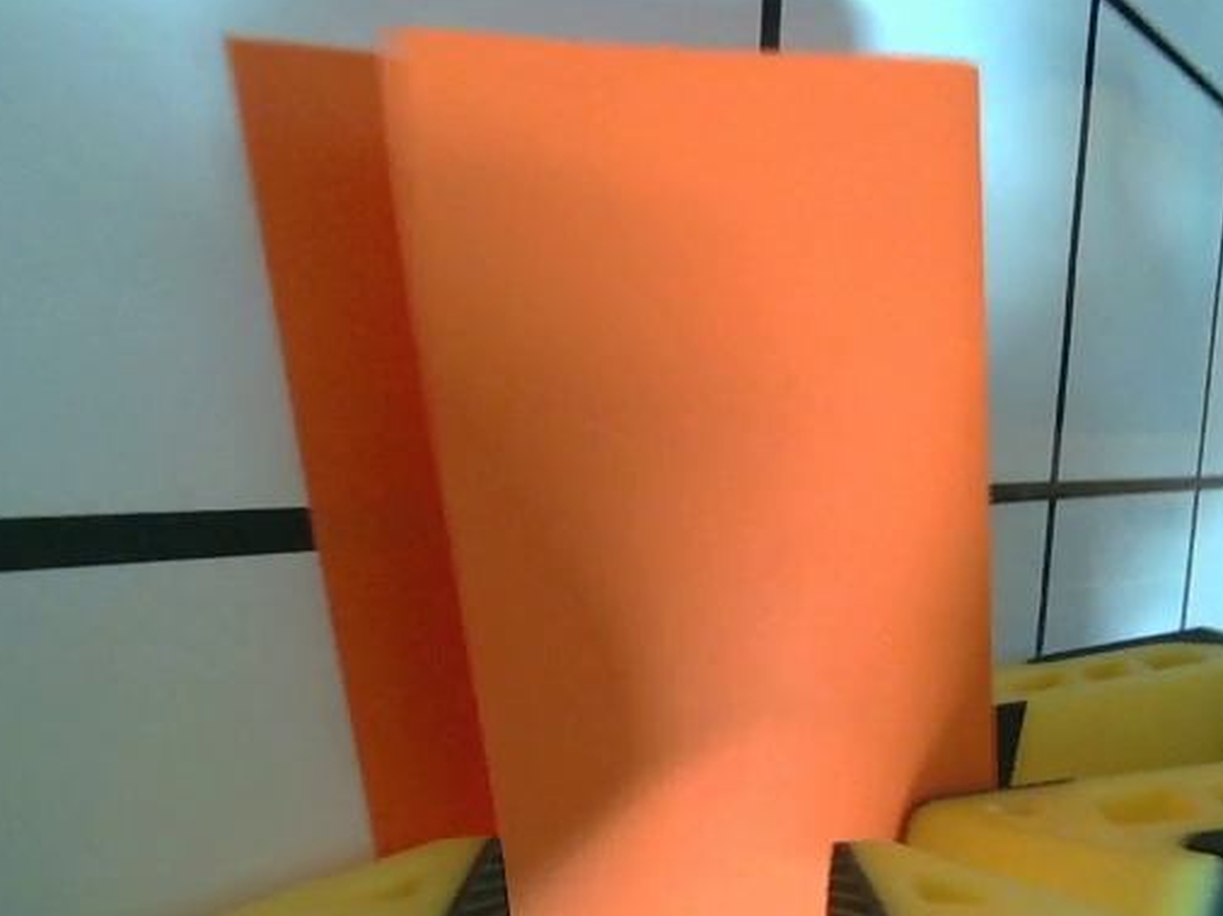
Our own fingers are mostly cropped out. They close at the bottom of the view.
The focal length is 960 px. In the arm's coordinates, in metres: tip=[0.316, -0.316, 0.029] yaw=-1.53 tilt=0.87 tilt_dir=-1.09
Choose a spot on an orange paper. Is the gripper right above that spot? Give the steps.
Orange paper: pixel (694, 269)
Spot straight below the gripper: (598, 851)
Error right in the picture ≈ 0.009 m
Error up in the picture ≈ 0.060 m
Picture right, in the arm's axes = (cos(yaw), sin(yaw)) = (cos(-1.53), sin(-1.53)) = (0.041, -0.999)
Picture up, in the arm's axes = (-sin(yaw), cos(yaw)) = (0.999, 0.041)
Move = error right · picture right + error up · picture up = 0.009 · (0.041, -0.999) + 0.060 · (0.999, 0.041) = (0.060, -0.007) m
New position = tip + move = (0.316, -0.316) + (0.060, -0.007) = (0.376, -0.323) m
Distance to move = √(0.060² + (-0.007)²) = 0.060 m
Lined up (within 0.02 m)? 0.060 ≥ 0.02, so no
